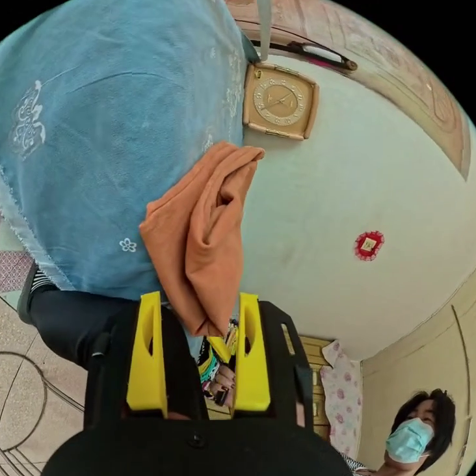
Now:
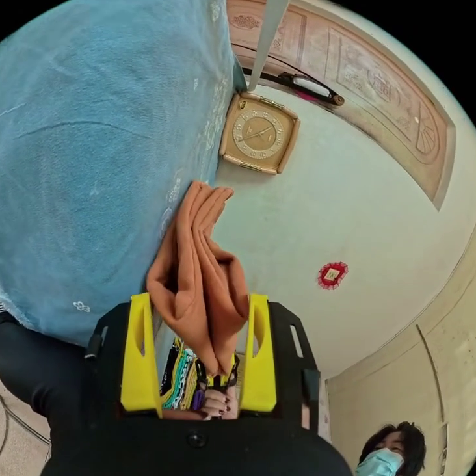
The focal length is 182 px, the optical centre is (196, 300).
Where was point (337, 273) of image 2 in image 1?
[373, 243]
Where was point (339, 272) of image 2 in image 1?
[376, 242]
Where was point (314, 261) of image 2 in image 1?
[350, 229]
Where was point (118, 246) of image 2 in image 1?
[165, 175]
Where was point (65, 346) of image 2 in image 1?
[107, 300]
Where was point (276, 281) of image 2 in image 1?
[312, 251]
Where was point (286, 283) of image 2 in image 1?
[322, 253]
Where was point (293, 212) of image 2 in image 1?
[325, 178]
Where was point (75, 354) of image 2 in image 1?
[118, 306]
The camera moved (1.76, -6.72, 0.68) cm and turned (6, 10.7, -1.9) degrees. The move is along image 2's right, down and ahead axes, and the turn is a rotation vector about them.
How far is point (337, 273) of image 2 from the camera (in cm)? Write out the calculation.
Same point in image 1: (373, 243)
Lens distortion: too large to triangulate
Depth ≈ 133.5 cm
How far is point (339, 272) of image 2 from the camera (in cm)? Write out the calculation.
Same point in image 1: (376, 242)
Lens distortion: too large to triangulate
Depth ≈ 132.5 cm
